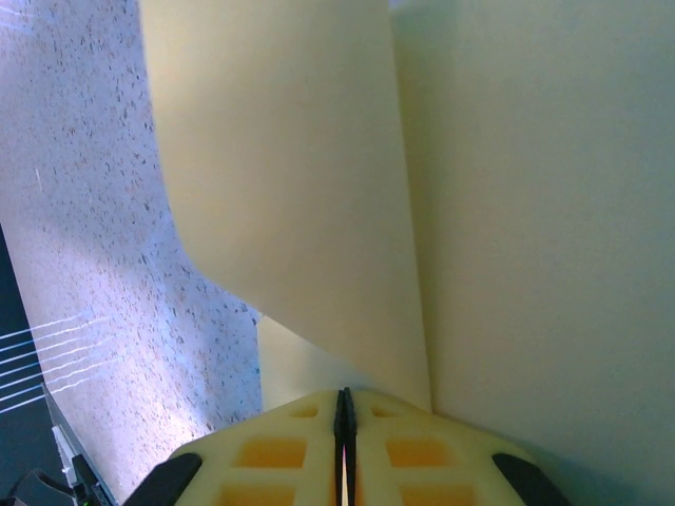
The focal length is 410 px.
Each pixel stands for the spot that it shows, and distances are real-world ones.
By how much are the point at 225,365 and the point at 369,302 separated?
3.12 inches

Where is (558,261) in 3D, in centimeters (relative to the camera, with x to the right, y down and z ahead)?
(3.0, 0.1, 5.6)

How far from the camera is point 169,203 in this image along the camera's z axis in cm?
14.4

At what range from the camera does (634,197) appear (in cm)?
4.8

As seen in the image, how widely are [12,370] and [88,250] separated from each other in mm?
517

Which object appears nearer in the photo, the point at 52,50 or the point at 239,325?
the point at 239,325

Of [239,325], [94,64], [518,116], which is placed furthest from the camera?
[94,64]

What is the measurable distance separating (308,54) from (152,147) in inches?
3.52

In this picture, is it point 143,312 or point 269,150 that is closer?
point 269,150

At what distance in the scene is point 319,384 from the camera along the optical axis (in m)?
0.10

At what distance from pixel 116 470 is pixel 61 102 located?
29.5 cm

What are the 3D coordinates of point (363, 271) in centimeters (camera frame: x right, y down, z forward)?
(0.5, 0.3, 8.1)

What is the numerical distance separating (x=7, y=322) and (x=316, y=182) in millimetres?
697

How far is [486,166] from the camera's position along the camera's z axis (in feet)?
0.20

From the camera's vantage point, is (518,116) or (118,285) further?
(118,285)

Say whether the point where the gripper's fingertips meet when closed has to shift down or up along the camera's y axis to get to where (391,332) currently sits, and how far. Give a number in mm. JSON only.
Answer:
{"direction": "up", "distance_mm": 20}

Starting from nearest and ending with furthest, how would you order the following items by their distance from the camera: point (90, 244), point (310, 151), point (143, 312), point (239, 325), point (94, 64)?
point (310, 151)
point (239, 325)
point (94, 64)
point (143, 312)
point (90, 244)

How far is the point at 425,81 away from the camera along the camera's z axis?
0.210ft

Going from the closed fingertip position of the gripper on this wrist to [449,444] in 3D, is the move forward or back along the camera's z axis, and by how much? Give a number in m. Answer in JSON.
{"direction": "back", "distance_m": 0.027}

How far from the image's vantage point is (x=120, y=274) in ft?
0.67

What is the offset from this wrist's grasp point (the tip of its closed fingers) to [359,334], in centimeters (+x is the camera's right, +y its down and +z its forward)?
(0.3, -1.8, -0.7)

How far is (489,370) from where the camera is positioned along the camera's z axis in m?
0.07

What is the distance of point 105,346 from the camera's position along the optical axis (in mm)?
265

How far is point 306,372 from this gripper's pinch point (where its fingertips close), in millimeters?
16

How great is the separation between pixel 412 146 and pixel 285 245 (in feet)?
0.13

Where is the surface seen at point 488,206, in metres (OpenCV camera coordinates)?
(0.022, -0.008, 0.062)

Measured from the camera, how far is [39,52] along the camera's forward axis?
0.22 meters
